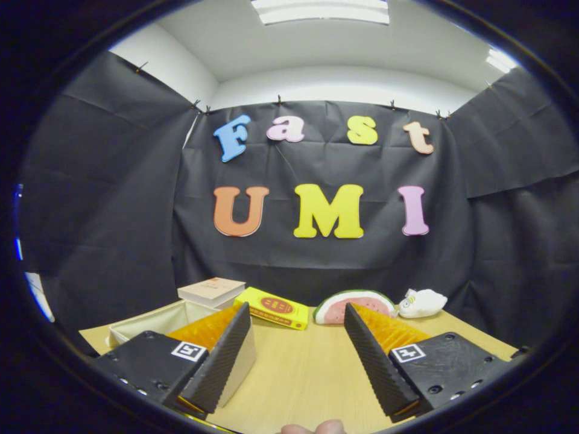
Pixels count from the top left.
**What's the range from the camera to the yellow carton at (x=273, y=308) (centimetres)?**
61.4 centimetres.

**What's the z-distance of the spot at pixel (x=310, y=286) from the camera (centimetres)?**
92.1 centimetres.

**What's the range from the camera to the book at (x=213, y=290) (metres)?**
0.665 metres.

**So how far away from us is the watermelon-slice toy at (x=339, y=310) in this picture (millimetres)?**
583 millimetres.

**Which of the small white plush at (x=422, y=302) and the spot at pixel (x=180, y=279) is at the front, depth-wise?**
The small white plush at (x=422, y=302).

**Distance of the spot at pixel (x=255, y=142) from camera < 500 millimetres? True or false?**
False.

